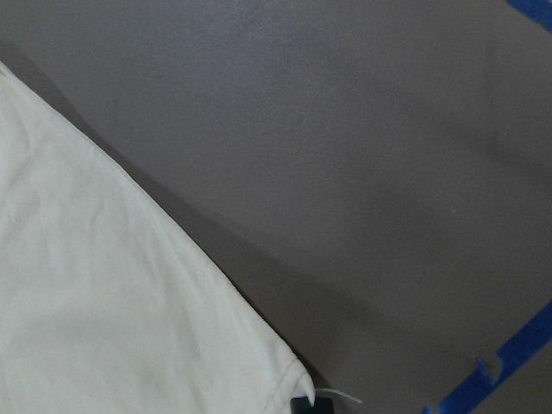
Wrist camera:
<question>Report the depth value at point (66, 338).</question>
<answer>around 22.4 cm</answer>
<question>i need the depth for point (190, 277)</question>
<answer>around 20.7 cm</answer>
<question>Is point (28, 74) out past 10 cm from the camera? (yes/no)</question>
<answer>yes</answer>
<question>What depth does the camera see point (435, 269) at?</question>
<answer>around 17.7 cm</answer>
